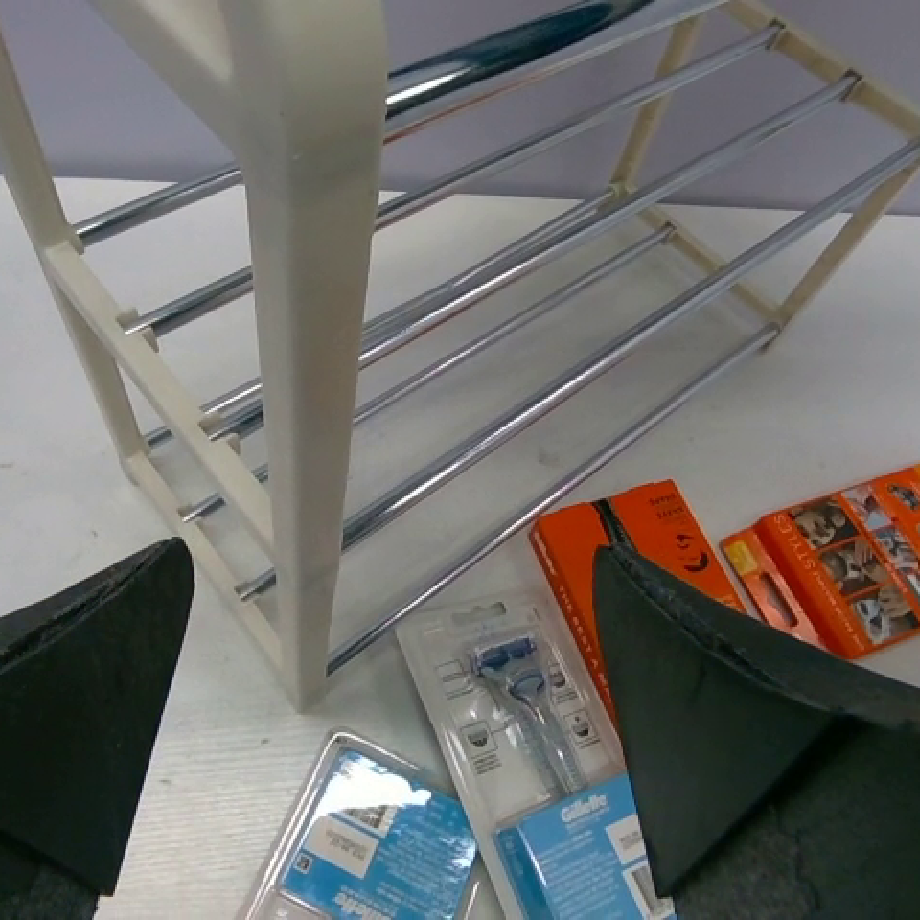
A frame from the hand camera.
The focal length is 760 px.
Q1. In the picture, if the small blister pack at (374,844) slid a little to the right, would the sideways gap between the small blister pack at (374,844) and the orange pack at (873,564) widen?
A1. No.

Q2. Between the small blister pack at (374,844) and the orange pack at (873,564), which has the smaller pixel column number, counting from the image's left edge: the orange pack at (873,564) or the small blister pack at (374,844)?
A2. The small blister pack.

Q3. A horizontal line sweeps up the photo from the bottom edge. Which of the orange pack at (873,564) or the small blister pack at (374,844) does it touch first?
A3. The small blister pack.

